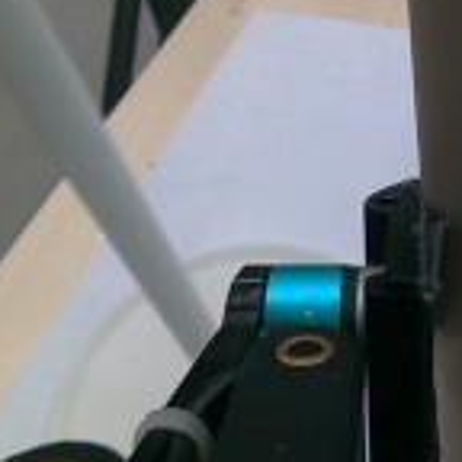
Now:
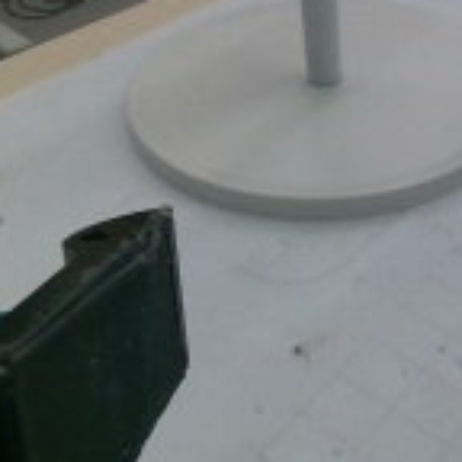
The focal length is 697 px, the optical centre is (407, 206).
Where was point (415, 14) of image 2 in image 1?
[287, 254]
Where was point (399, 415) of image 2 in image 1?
out of view
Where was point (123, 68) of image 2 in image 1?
[23, 435]
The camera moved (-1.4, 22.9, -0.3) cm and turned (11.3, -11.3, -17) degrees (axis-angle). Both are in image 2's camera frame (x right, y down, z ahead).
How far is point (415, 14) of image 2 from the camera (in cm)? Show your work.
In image 1: (287, 254)
Lens distortion: small
With the camera's turn undone = (287, 254) rotated by (-11.3, 11.3, 17) degrees = (393, 374)
Parallax in y = 374 - 14 = 360 px
Pixels from centre = 374 - 206 = 168 px
Depth = (focal length * move down - pixels from centre * move ahead) / parallax = (697 * 22.9 - 168 * (-0.3)) / 360 = (15961.3 - (-50.4)) / 360 = 16011.7 / 360 = 44.5 cm
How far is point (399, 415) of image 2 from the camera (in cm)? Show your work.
In image 1: out of view, so can't triangulate
Depth by eye: about 23.2 cm
